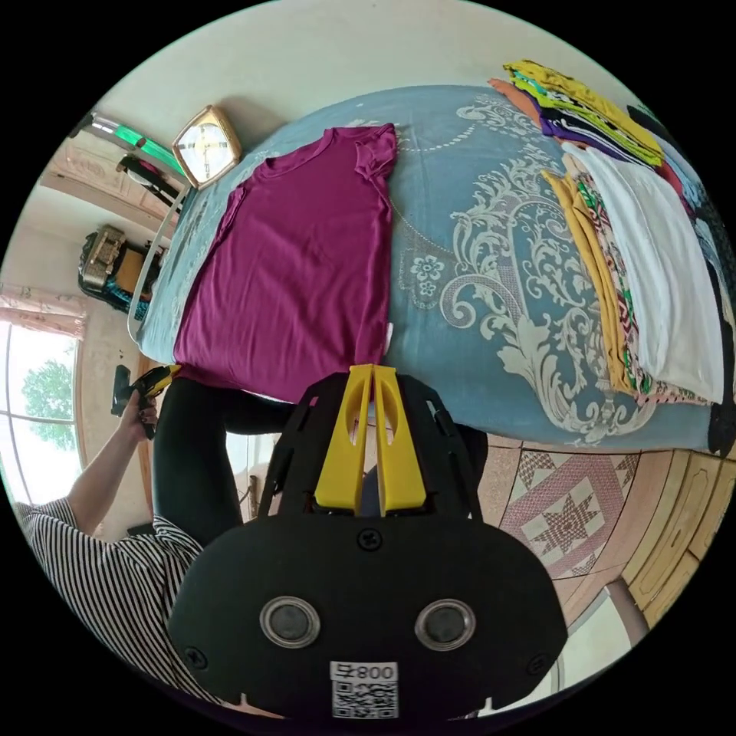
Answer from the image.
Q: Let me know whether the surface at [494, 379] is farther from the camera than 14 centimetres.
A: Yes
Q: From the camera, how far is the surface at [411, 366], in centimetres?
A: 24.1
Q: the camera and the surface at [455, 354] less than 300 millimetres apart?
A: Yes
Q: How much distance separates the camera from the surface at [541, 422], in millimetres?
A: 190
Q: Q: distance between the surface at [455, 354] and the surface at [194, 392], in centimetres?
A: 53.6
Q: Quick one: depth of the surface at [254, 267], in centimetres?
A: 37.3
